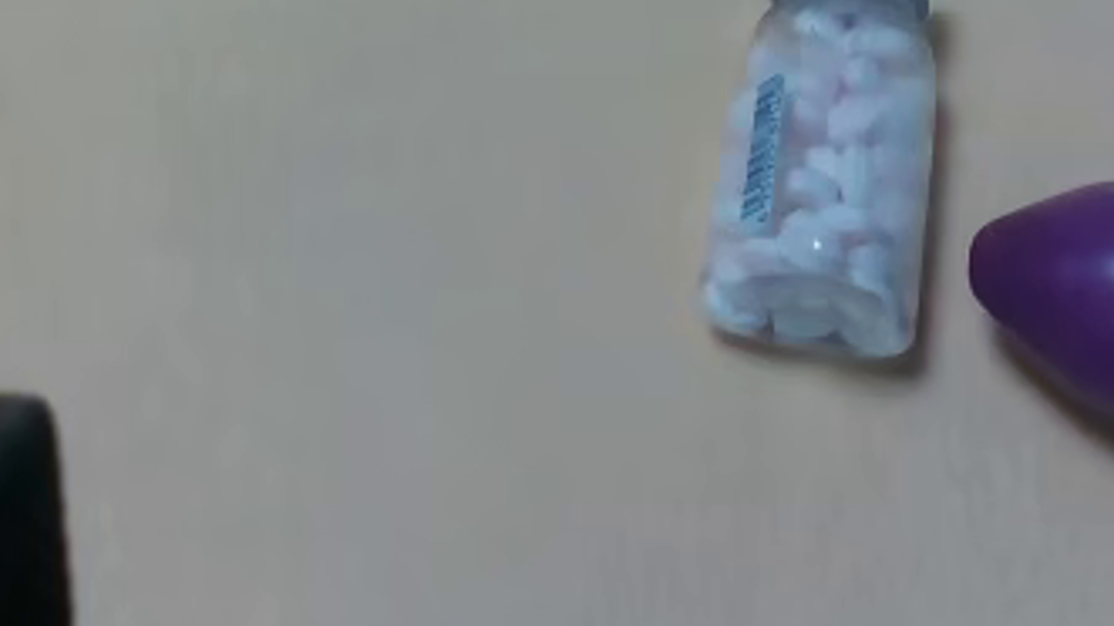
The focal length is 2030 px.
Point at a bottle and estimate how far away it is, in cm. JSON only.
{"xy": [816, 240], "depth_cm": 35.6}
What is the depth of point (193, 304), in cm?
36.8
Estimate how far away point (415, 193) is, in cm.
38.3
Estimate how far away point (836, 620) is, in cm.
33.8
